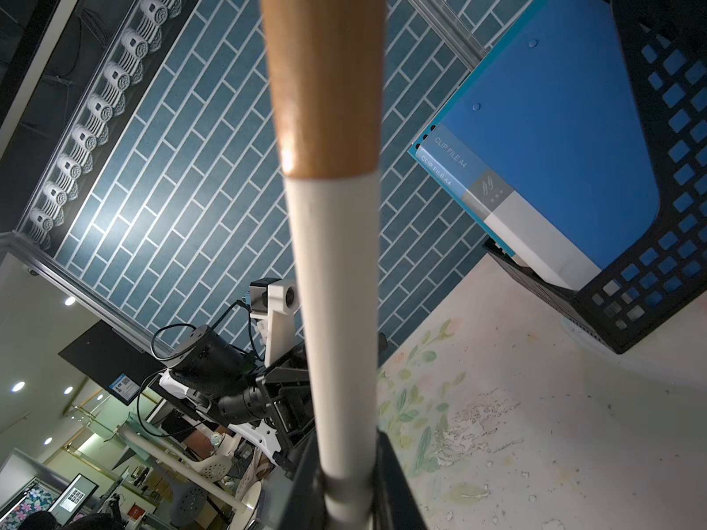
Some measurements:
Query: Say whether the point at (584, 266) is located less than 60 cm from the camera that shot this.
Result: Yep
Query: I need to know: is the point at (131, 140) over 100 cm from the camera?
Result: Nope
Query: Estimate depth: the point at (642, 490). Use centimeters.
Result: Approximately 25.7 cm
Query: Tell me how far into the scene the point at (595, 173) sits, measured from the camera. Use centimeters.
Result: Approximately 34.8 cm
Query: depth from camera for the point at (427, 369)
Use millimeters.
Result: Approximately 603 mm
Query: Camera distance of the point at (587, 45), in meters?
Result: Approximately 0.359 m
